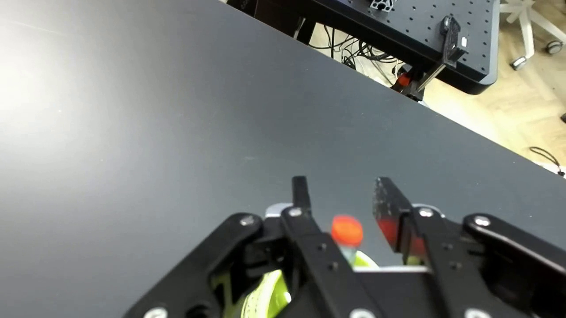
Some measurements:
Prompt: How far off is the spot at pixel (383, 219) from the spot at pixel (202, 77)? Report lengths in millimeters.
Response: The straight-line distance between the spot at pixel (202, 77) and the spot at pixel (383, 219) is 268 millimeters.

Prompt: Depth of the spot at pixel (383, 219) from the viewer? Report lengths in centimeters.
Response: The spot at pixel (383, 219) lies at roughly 15.8 centimeters from the camera.

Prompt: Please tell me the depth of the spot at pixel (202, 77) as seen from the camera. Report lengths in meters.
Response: The range from the camera to the spot at pixel (202, 77) is 0.354 meters.

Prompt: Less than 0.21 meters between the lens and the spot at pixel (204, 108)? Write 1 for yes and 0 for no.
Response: 0

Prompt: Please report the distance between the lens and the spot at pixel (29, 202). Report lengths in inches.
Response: The spot at pixel (29, 202) has a depth from the camera of 10.2 inches.

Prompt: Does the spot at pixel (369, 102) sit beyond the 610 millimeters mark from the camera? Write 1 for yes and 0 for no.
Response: 0

